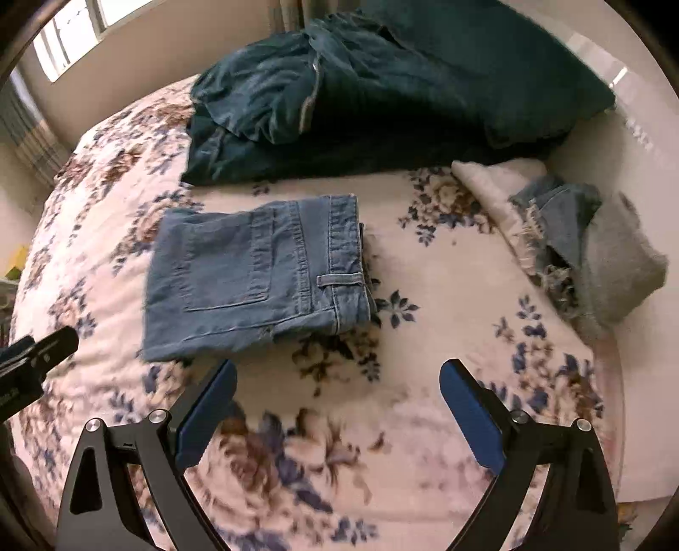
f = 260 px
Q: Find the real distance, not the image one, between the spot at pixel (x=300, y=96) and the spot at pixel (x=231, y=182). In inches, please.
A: The distance is about 8.3 inches.
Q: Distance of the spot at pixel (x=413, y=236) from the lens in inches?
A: The depth is 16.2 inches.
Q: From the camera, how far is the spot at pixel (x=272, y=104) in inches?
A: Close to 15.0 inches.
